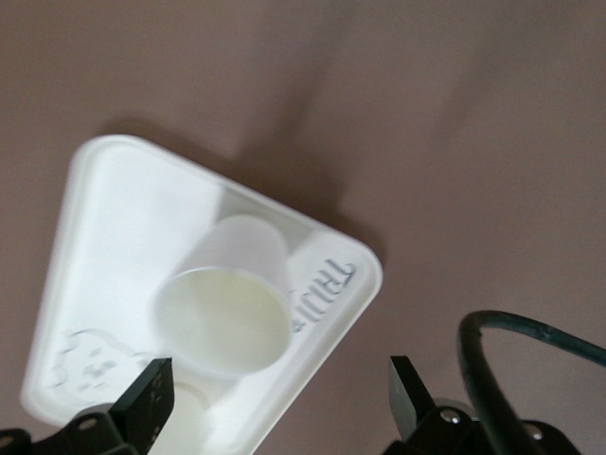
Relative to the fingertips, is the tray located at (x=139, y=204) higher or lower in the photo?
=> higher
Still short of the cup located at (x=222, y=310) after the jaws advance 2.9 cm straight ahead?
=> yep
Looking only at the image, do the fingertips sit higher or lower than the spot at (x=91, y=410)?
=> higher
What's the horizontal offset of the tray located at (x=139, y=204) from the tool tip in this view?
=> 10.3 cm left
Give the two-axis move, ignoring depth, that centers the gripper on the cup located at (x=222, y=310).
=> 3.8 cm left; 0.6 cm up
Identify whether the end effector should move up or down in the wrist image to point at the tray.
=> up
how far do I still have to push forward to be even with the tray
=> 9.8 cm
